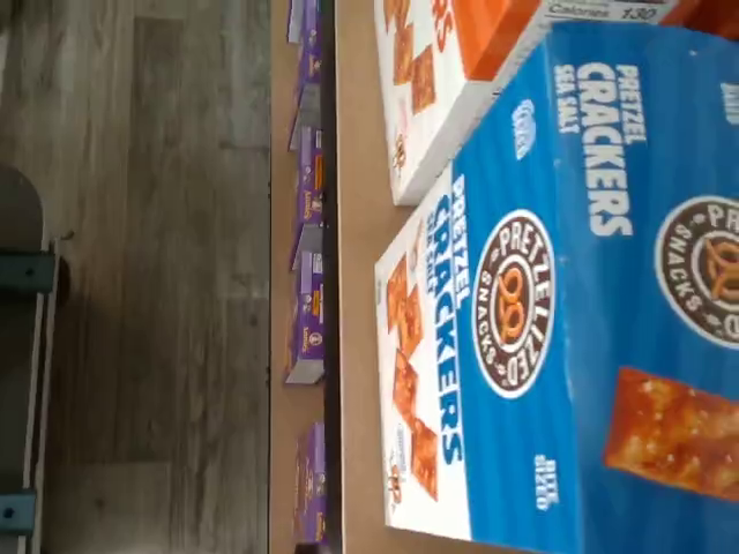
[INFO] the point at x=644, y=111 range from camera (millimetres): 190
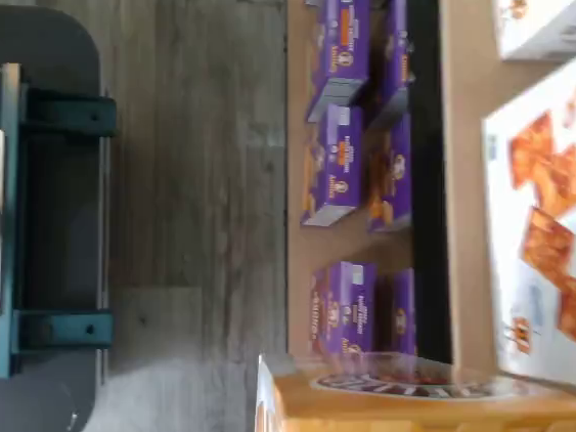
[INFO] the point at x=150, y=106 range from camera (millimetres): 1063
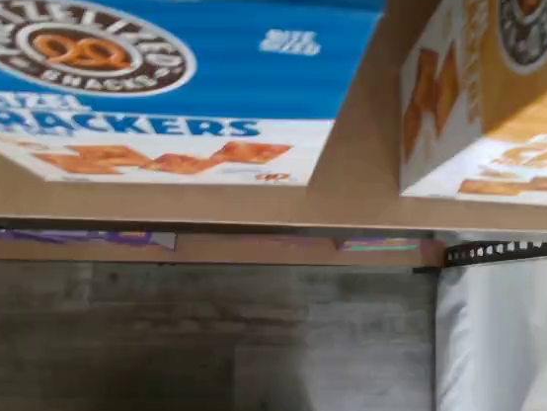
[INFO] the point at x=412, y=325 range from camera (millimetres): 1015
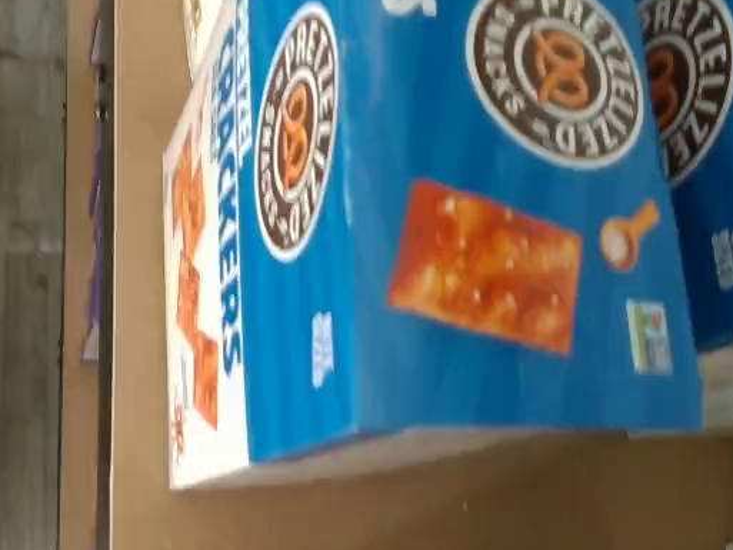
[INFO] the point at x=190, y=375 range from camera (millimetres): 285
